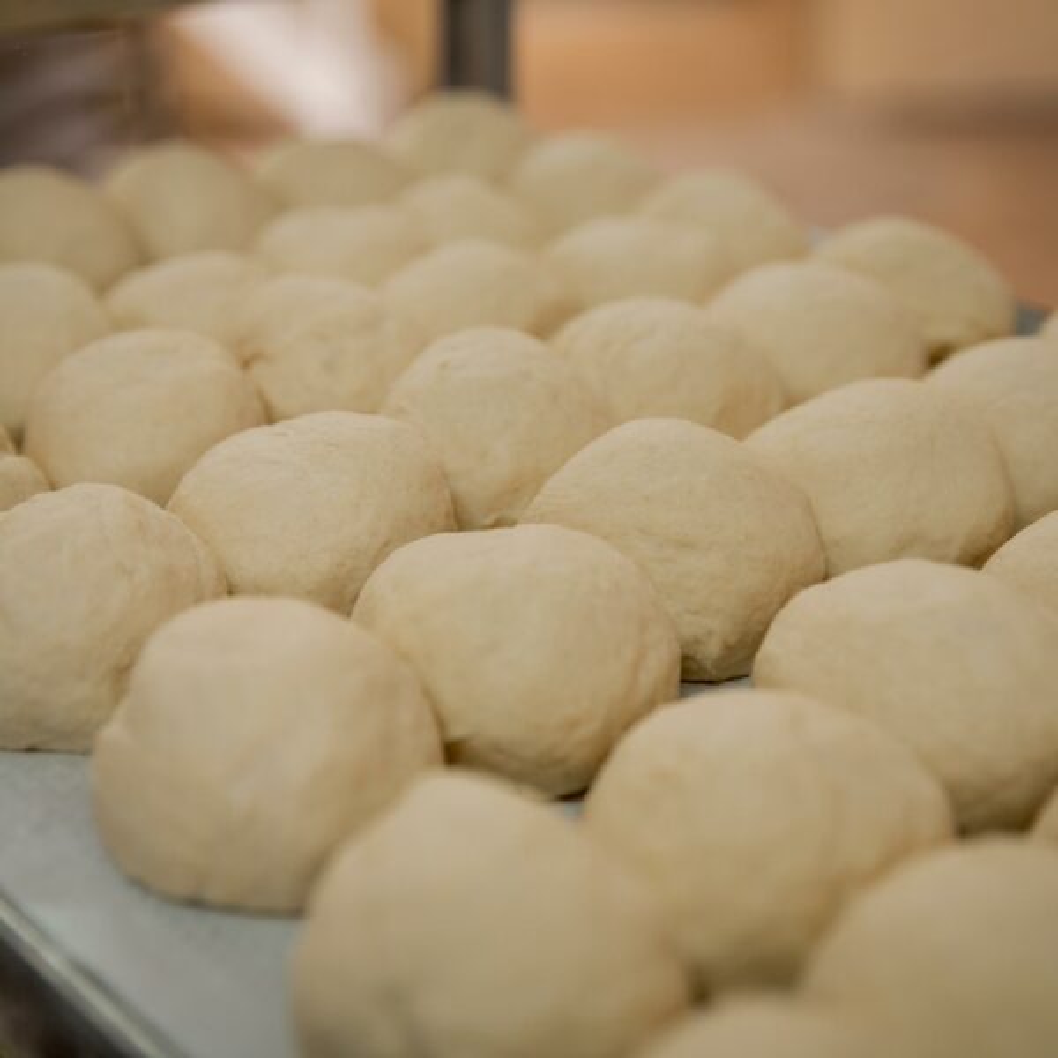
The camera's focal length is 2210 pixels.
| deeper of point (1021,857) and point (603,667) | point (603,667) |
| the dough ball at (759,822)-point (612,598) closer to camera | the dough ball at (759,822) |
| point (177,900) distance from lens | 21.6 in |
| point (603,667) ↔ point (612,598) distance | 0.8 in |
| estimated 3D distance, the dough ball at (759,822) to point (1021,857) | 2.4 in |
